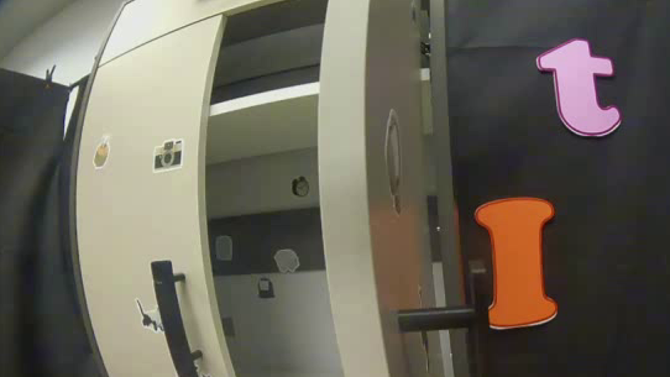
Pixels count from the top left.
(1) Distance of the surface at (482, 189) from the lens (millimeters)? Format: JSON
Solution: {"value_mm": 752}
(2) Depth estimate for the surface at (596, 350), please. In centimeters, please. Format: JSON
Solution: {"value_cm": 62.5}
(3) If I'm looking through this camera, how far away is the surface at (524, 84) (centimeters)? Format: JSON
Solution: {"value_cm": 77.1}
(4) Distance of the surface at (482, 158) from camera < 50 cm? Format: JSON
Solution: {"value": false}
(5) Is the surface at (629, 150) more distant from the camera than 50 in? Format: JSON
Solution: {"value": false}
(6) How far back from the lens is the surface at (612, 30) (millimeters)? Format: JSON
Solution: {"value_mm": 767}
